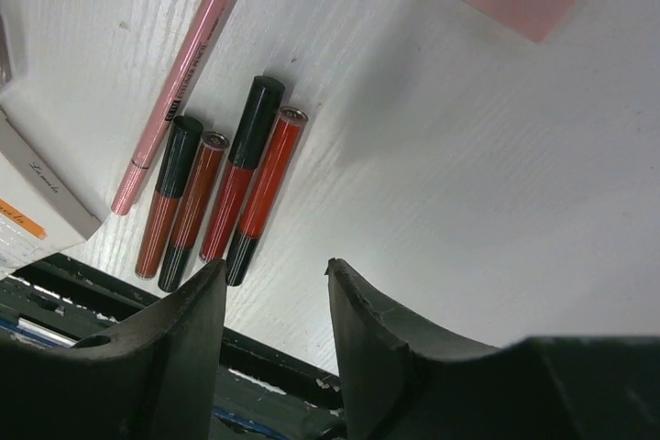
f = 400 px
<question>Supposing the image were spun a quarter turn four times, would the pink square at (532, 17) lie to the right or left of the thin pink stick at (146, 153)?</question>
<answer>right</answer>
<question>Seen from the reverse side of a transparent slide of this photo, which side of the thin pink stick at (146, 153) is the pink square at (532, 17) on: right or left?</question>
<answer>left</answer>
